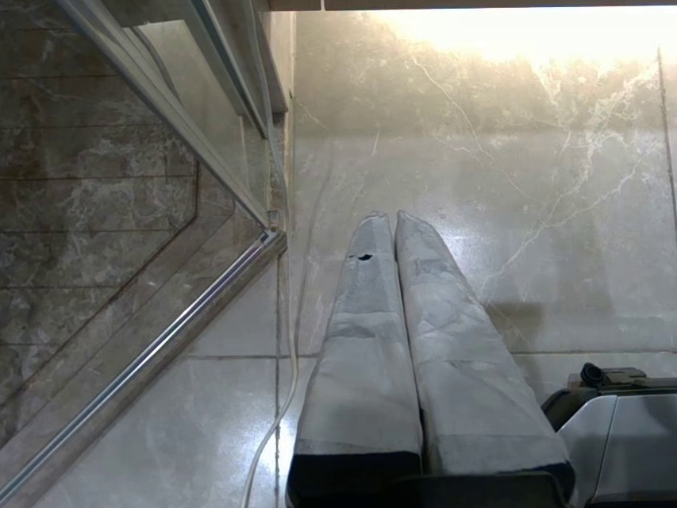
(1) Let me know the depth of the spot at x=244, y=235. Report lengths in cm.
Solution: 72.3
(2) Find the distance between the spot at x=231, y=416 and the spot at x=244, y=235. Report lengths in cm.
Solution: 24.8
(3) Where along the depth axis is the spot at x=566, y=224, counting from the camera (cm)?
Solution: 74.0
(4) Find the distance between the spot at x=231, y=416 and the camera. Report lengths in cm.
Solution: 70.6
(5) How far away does the spot at x=509, y=279 sit from the point where this was shot (cm)?
Solution: 73.0
(6) How much distance separates the camera from the spot at x=28, y=428 (cm)?
Solution: 68.9
(7) What depth does the camera see the spot at x=582, y=142 at (cm)?
Solution: 75.7
(8) camera to the spot at x=38, y=101 distance pls
Report lengths in cm.
Solution: 76.3
